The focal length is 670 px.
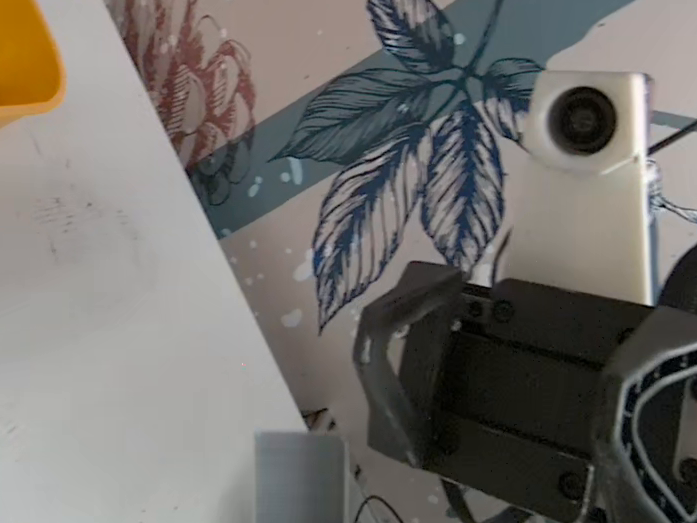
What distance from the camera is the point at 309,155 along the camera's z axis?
719mm

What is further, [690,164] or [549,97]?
[690,164]

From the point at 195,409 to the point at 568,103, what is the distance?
394 millimetres

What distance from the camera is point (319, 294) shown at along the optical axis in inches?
29.84

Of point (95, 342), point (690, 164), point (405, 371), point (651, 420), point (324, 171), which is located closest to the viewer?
point (651, 420)

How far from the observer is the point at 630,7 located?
2.030 feet

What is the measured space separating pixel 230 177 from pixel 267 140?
61mm

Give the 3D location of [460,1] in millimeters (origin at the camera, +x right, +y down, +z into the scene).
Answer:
(101, -232, 646)

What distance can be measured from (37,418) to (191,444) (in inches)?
6.08

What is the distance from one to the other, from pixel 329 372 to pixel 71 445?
40.5 centimetres

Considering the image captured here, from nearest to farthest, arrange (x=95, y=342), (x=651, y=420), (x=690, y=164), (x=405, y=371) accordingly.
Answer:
1. (x=651, y=420)
2. (x=405, y=371)
3. (x=95, y=342)
4. (x=690, y=164)

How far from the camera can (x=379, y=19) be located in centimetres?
66.7

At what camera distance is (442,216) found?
27.70 inches

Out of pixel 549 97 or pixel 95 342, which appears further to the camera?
pixel 95 342

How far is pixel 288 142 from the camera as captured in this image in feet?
2.365

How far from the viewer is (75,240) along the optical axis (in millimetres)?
477

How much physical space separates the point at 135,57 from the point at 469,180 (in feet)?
1.288

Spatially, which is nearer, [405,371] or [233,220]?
[405,371]

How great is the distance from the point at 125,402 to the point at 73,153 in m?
0.192

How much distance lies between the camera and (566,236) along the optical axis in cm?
25.3

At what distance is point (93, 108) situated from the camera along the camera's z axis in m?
0.568

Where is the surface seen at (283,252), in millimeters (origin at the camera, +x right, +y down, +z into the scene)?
(-78, -11, 756)

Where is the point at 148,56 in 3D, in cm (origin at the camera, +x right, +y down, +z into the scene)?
(-23.2, -22.0, 73.5)
